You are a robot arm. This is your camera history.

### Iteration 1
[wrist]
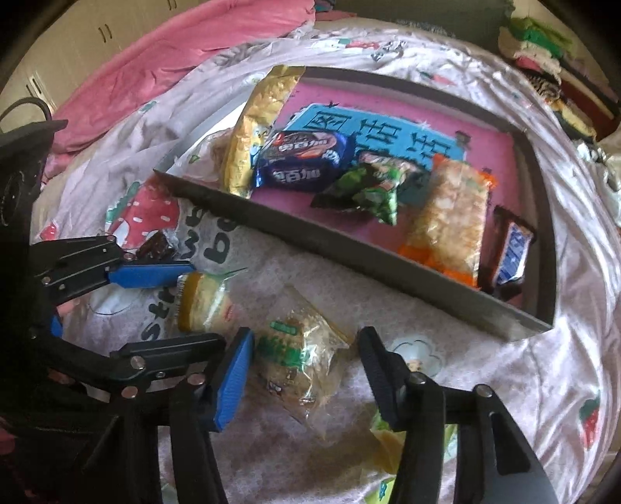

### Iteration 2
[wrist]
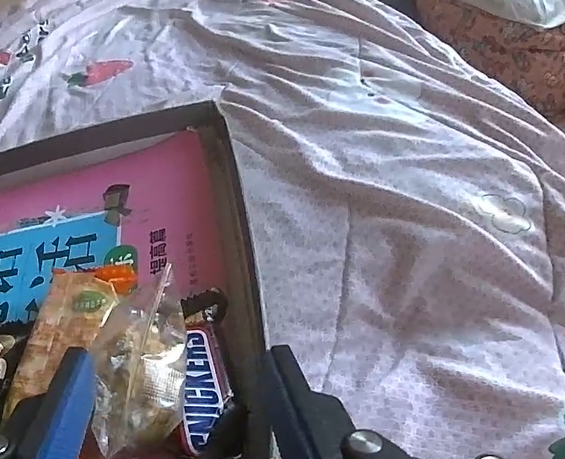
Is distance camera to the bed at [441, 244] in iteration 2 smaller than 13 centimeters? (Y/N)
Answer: N
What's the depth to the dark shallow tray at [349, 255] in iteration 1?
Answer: 12.4 centimeters from the camera.
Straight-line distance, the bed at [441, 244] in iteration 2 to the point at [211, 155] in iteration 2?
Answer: 14.6 centimeters
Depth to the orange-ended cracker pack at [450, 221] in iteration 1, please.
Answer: About 11.1 centimeters.
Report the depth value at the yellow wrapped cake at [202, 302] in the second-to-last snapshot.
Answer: The yellow wrapped cake at [202, 302] in the second-to-last snapshot sits about 11.9 centimeters away.
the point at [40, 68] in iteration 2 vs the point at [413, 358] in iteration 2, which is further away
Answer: The point at [40, 68] in iteration 2 is the farther one.
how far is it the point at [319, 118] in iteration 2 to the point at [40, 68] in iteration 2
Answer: Around 33.1 centimeters, point to point.
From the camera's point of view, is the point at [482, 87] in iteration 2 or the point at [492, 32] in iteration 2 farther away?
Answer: It would be the point at [492, 32] in iteration 2.
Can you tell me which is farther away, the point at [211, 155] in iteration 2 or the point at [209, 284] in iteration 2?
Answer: It's the point at [211, 155] in iteration 2.
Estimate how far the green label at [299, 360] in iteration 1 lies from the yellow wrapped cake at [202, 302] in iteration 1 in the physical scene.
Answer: My estimate is 6.1 centimeters.
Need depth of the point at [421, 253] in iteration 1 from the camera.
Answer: Roughly 11.2 centimeters from the viewpoint.
